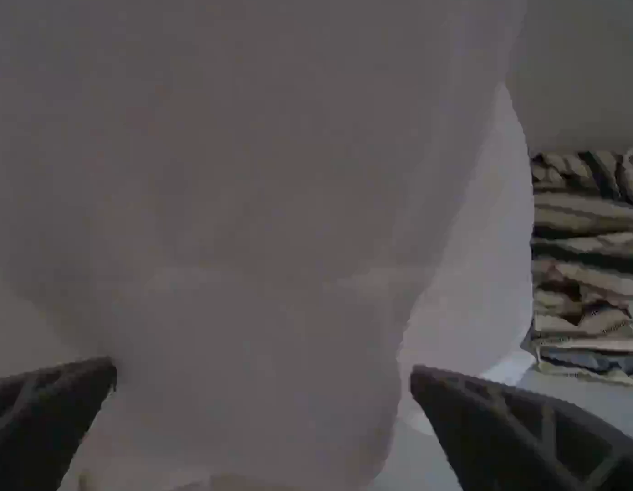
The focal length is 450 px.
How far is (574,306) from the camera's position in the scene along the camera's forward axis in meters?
0.410

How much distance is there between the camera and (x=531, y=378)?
34.7 centimetres

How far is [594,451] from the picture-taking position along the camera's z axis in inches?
2.76

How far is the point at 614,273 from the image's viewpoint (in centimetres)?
39.8

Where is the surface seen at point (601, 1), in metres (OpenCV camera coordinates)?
(0.328, -0.274, 0.467)

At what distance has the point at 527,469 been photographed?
7.2 cm

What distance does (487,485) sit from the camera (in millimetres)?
83

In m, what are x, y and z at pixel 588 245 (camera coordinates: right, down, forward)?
(0.252, 0.000, 0.410)

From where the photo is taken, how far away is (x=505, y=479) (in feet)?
0.256

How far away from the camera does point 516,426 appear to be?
0.078 m

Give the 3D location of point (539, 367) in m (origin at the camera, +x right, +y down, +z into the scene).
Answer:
(0.177, 0.095, 0.350)

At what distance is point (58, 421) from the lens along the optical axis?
0.268 feet

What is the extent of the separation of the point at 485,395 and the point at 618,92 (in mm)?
559
